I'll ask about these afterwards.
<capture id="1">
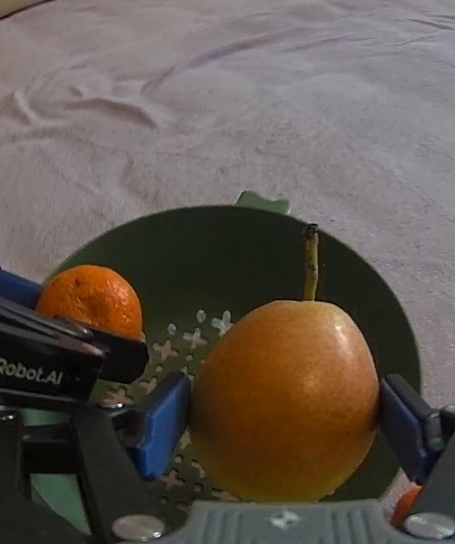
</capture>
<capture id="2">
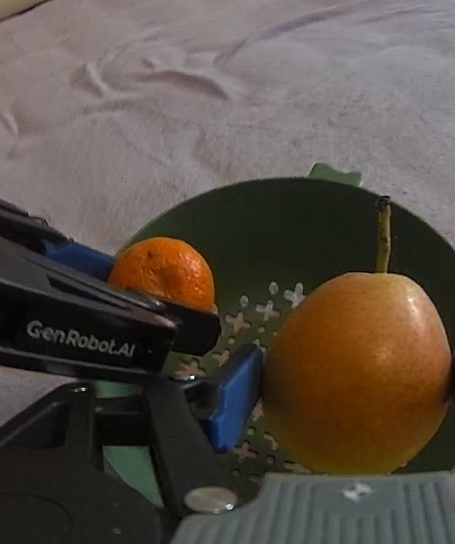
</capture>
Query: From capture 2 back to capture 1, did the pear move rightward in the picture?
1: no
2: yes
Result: 1: no
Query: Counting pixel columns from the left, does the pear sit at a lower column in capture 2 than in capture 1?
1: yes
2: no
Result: 2: no
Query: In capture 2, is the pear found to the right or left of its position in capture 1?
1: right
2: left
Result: 1: right
